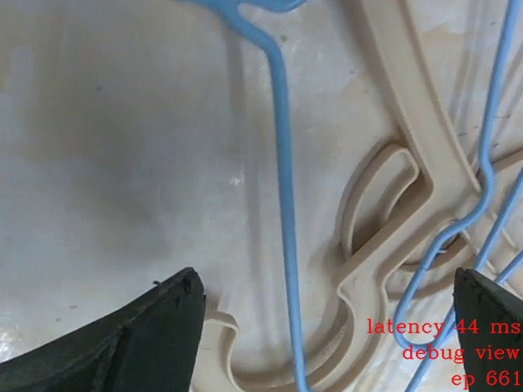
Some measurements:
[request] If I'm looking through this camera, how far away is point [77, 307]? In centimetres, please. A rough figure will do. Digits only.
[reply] 16
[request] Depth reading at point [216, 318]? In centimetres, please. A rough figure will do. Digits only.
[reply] 18
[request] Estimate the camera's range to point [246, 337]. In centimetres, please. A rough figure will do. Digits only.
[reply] 19
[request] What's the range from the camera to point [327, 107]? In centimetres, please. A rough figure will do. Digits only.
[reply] 16
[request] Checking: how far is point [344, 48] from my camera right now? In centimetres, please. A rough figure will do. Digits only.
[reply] 16
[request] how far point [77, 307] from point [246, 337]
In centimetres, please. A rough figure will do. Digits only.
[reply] 6
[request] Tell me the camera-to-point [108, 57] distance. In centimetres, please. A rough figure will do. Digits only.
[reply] 14
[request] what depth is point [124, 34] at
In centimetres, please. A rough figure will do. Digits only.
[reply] 13
